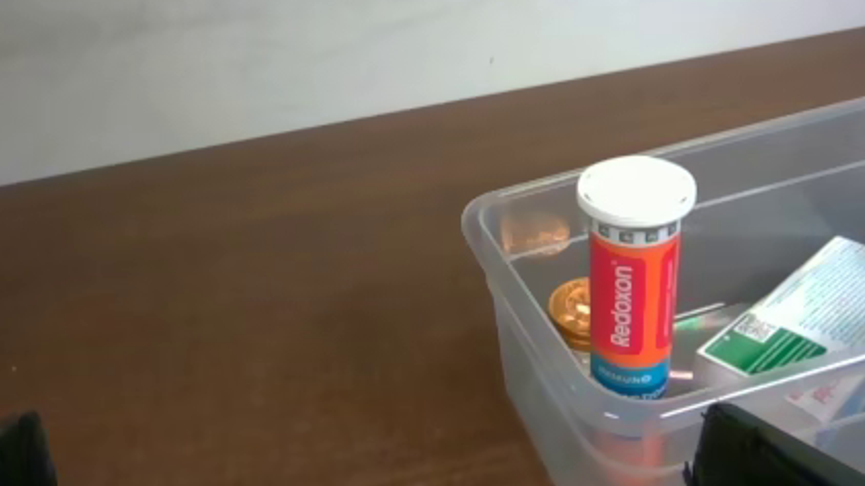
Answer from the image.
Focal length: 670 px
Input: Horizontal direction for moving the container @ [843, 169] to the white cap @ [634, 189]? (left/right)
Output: left
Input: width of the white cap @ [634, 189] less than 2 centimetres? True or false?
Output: false
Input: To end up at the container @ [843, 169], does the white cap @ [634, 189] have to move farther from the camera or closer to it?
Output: farther
